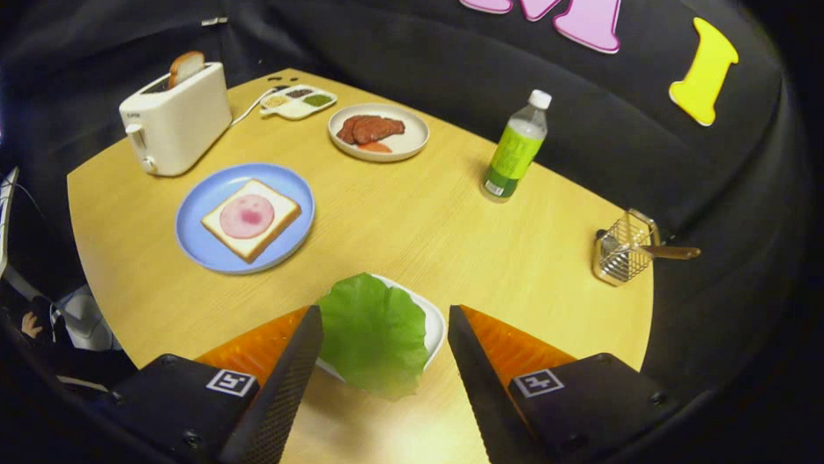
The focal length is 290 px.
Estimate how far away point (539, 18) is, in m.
0.444
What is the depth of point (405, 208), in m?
0.443
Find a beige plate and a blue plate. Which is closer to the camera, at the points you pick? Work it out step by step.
Beige plate: at (404, 147), depth: about 55.6 cm
Blue plate: at (196, 220), depth: about 34.7 cm
Compare the depths: 34.7 < 55.6
Closer to the camera: blue plate
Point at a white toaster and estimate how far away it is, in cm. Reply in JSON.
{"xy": [177, 119], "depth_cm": 36.0}
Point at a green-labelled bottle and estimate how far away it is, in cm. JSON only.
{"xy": [517, 147], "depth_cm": 40.1}
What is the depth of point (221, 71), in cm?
45.4
